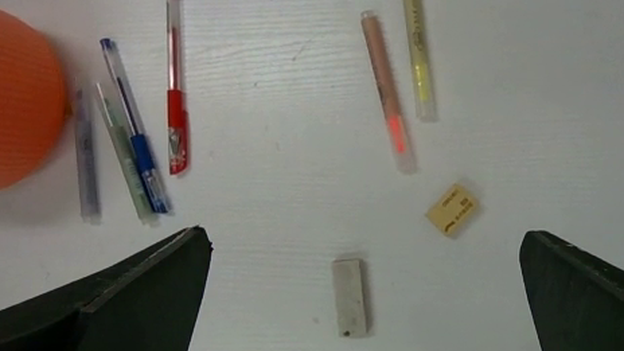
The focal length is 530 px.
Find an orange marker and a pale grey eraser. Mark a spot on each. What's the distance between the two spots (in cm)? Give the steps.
Orange marker: at (402, 152), depth ~ 38.1 cm
Pale grey eraser: at (353, 318), depth ~ 37.3 cm
Difference in the image plane ~ 12.2 cm
Depth difference = 38.1 - 37.3 = 0.8 cm
Straight-line distance = sqrt(difference in the image plane**2 + depth difference**2) = sqrt(12.2**2 + 0.8**2) = 12.2 cm
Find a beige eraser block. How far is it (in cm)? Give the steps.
Location: (456, 206)
Edge pixels: (437, 228), (469, 192)
Apparent size = sqrt((469 - 437)**2 + (228 - 192)**2) = 48 px
Physical size ~ 3.3 cm
Depth = focal length * physical size / apparent size = 530 * 3.3 / 48 = 36.4 cm
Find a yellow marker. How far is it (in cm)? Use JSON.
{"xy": [414, 18], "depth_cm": 37.8}
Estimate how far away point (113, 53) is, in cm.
42.2
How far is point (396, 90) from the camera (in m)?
0.383
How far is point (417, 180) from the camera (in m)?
0.379
